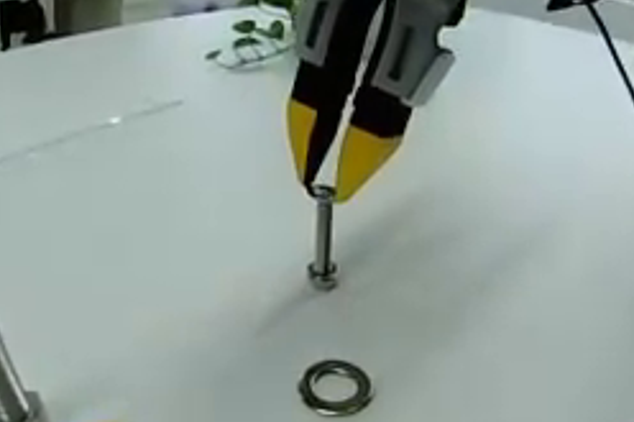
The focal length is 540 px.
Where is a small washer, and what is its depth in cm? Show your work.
Position in the image: (318, 369)
Edges: (300, 387), (371, 387)
Apparent span = 371 − 300 = 71 px
True span ≈ 3.5 cm
Depth = focal length × true span ÷ apparent span = 540 × 3.5 ÷ 71 = 26.6 cm
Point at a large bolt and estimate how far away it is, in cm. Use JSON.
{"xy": [16, 418], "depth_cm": 18.5}
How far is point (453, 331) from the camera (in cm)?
29.9
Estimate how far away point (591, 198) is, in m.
0.48
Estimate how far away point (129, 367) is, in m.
0.25
